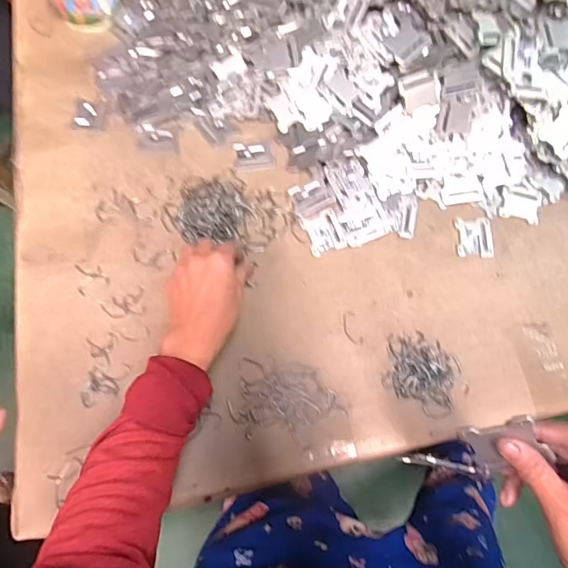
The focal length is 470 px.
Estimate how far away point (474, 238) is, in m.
0.563
